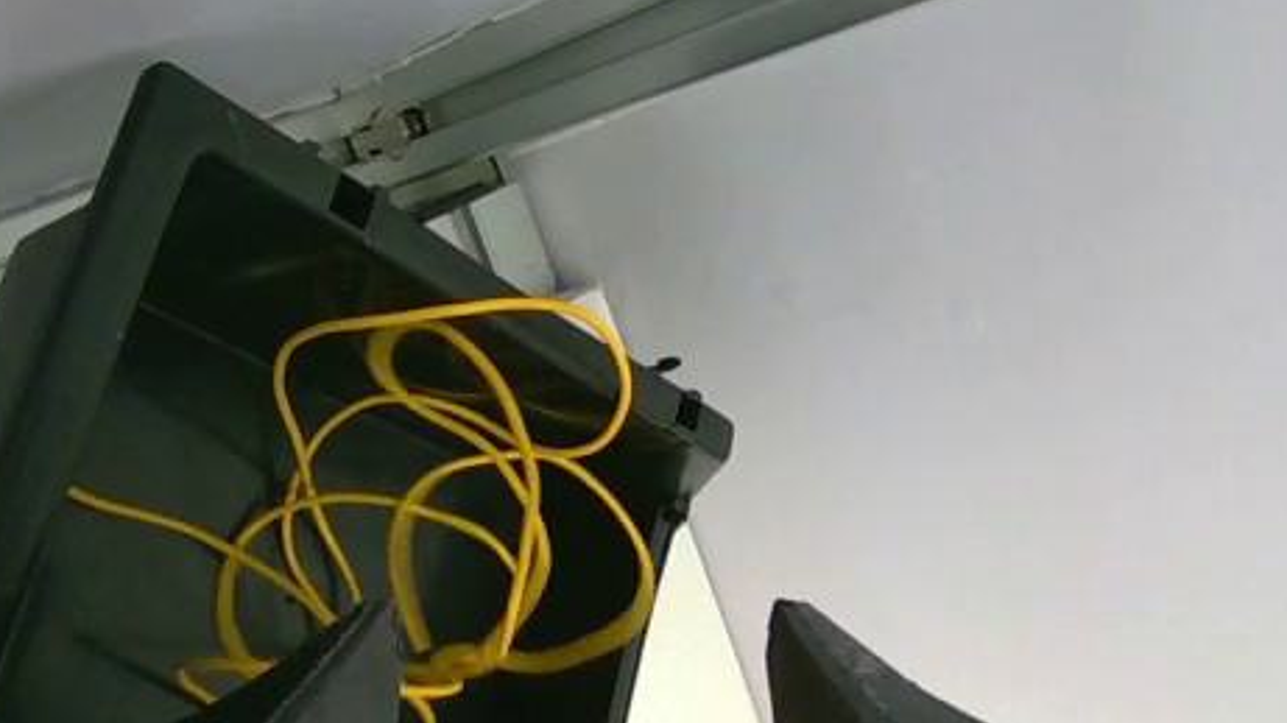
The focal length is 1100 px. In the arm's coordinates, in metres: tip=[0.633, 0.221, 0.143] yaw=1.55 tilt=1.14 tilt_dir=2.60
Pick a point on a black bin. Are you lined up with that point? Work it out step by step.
Black bin: at (160, 350)
Where the gripper would land if it went straight down: (160, 590)
Error right in the picture: about -0.001 m
Error up in the picture: about 0.051 m
Picture right, in the arm's axes = (cos(yaw), sin(yaw)) = (cos(1.55), sin(1.55)) = (0.021, 1.000)
Picture up, in the arm's axes = (-sin(yaw), cos(yaw)) = (-1.000, 0.021)
Move = error right * picture right + error up * picture up = -0.001 * (0.021, 1.000) + 0.051 * (-1.000, 0.021) = (-0.051, 0.000) m
Target = tip + move = (0.633, 0.221) + (-0.051, 0.000) = (0.582, 0.221) m
Length of the move = sqrt((-0.051)^2 + 0.000^2) = 0.051 m
Lined up (within 0.02 m)? 0.051 >= 0.02, so no
